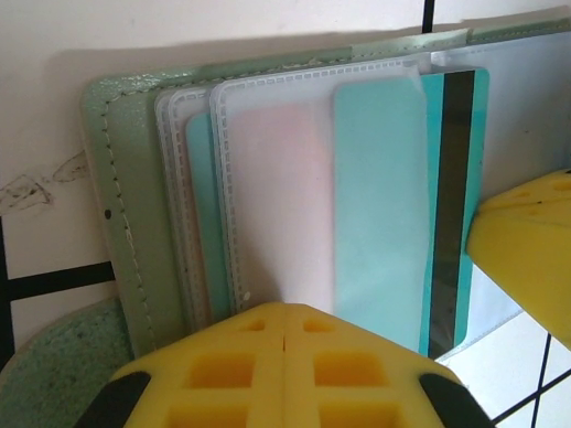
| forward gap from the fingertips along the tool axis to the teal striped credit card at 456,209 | 0.04 metres |
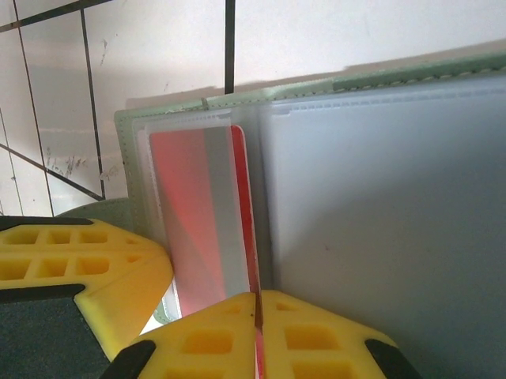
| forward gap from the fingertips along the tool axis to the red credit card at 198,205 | 0.03 metres |
